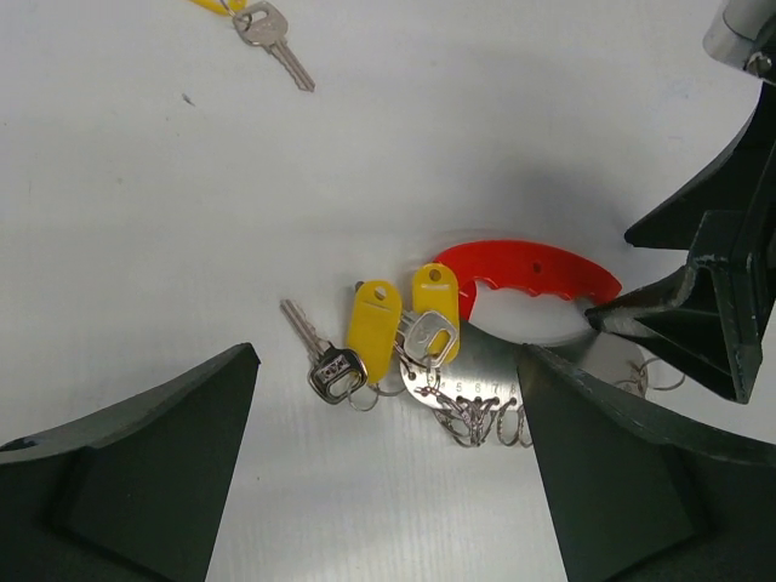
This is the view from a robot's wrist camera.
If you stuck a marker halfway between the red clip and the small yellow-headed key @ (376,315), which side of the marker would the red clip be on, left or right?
right
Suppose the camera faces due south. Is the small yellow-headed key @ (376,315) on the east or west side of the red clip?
east
